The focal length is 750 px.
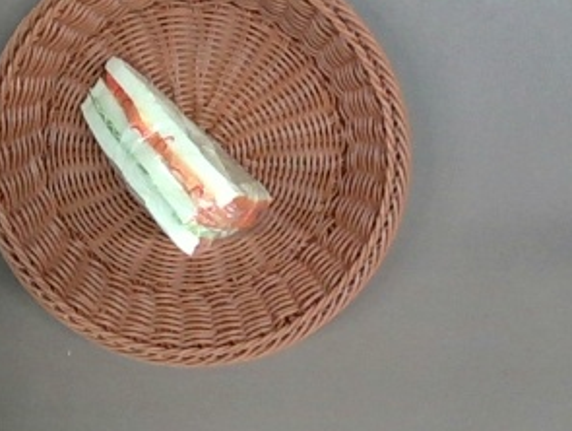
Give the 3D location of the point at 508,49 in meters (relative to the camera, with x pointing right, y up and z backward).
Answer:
(0.162, 0.122, -0.562)

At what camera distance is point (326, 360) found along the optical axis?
61.7 cm

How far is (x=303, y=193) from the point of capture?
22.18 inches

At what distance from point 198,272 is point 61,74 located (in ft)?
0.589

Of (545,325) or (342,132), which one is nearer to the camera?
(342,132)

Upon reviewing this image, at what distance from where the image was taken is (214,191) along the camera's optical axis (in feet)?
1.451

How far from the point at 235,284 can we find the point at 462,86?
22.4 centimetres

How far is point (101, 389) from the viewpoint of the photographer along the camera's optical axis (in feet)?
1.990

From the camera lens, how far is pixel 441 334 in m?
0.619

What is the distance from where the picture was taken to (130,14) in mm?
514

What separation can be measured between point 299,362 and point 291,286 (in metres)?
0.082

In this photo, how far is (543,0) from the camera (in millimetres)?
555

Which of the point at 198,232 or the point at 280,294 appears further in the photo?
the point at 280,294

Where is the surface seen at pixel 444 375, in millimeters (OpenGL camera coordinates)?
(125, -127, -629)

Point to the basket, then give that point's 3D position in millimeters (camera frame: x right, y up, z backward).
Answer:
[45, 251], at (-174, -26, -532)

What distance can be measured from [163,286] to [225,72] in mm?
169

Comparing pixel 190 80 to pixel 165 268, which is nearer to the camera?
pixel 190 80

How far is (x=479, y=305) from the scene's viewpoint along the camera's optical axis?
2.020ft
